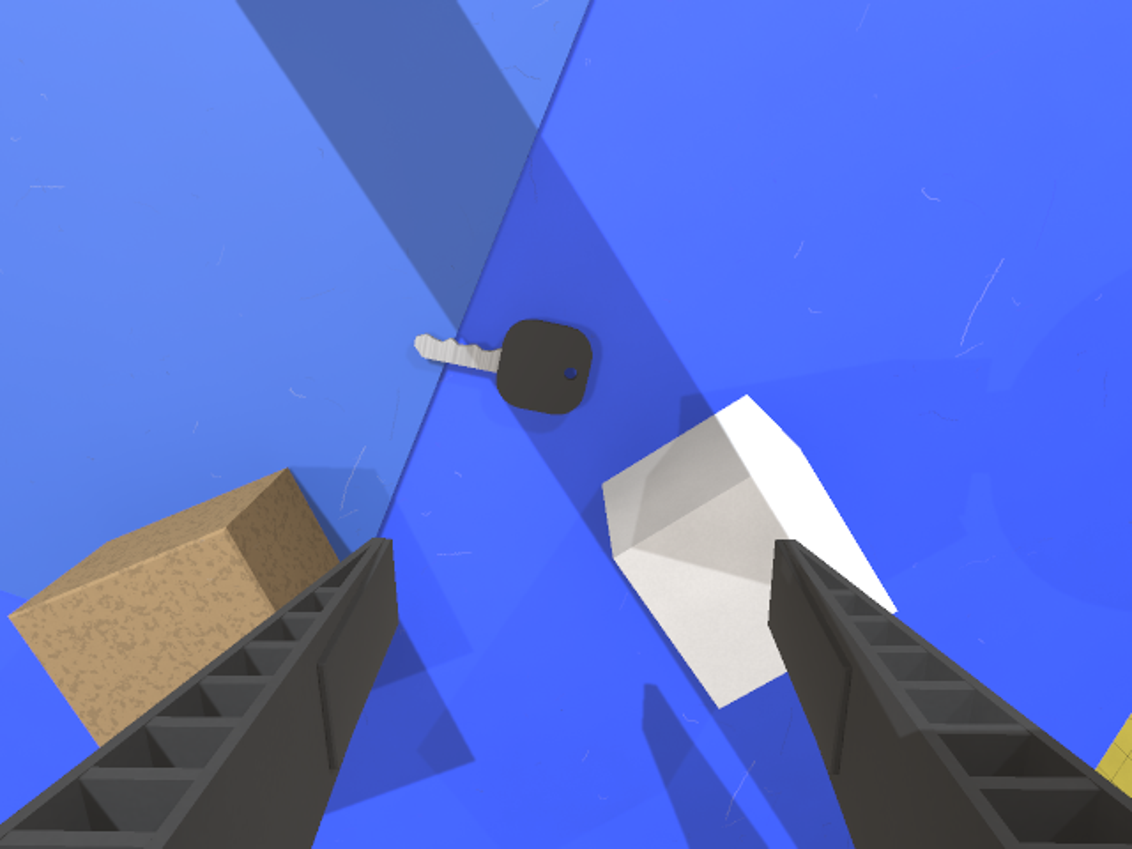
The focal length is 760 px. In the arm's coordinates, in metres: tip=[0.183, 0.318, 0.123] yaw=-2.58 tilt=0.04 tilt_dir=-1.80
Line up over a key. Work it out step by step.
Key: at (526, 363)
Going straight down, the gripper lands at: (573, 428)
Error right in the picture ~ -0.014 m
Error up in the picture ~ 0.023 m
Picture right, in the arm's axes = (cos(yaw), sin(yaw)) = (cos(-2.58), sin(-2.58)) = (-0.846, -0.533)
Picture up, in the arm's axes = (-sin(yaw), cos(yaw)) = (0.533, -0.846)
Move = error right * picture right + error up * picture up = -0.014 * (-0.846, -0.533) + 0.023 * (0.533, -0.846) = (0.024, -0.012) m
Target = tip + move = (0.183, 0.318) + (0.024, -0.012) = (0.207, 0.306) m
Distance to move = sqrt(0.024**2 + (-0.012)**2) = 0.027 m
Lined up to begin with (within 0.02 m)? 0.027 >= 0.02, so no
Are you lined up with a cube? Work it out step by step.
Cube: at (722, 542)
Going straight down, the gripper lands at: (573, 428)
Error right in the picture ~ 0.036 m
Error up in the picture ~ -0.013 m
Picture right, in the arm's axes = (cos(yaw), sin(yaw)) = (cos(-2.58), sin(-2.58)) = (-0.846, -0.533)
Picture up, in the arm's axes = (-sin(yaw), cos(yaw)) = (0.533, -0.846)
Move = error right * picture right + error up * picture up = 0.036 * (-0.846, -0.533) + (-0.013) * (0.533, -0.846) = (-0.037, -0.008) m
Target = tip + move = (0.183, 0.318) + (-0.037, -0.008) = (0.146, 0.310) m
Distance to move = sqrt((-0.037)**2 + (-0.008)**2) = 0.038 m
Lined up (within 0.02 m)? 0.038 >= 0.02, so no
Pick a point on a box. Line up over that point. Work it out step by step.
Box: at (172, 598)
Going straight down, the gripper lands at: (573, 428)
Error right in the picture ~ -0.105 m
Error up in the picture ~ -0.031 m
Picture right, in the arm's axes = (cos(yaw), sin(yaw)) = (cos(-2.58), sin(-2.58)) = (-0.846, -0.533)
Picture up, in the arm's axes = (-sin(yaw), cos(yaw)) = (0.533, -0.846)
Move = error right * picture right + error up * picture up = -0.105 * (-0.846, -0.533) + (-0.031) * (0.533, -0.846) = (0.072, 0.082) m
Target = tip + move = (0.183, 0.318) + (0.072, 0.082) = (0.255, 0.400) m
Distance to move = sqrt(0.072**2 + 0.082**2) = 0.109 m
Lined up to begin with (within 0.02 m)? 0.109 >= 0.02, so no
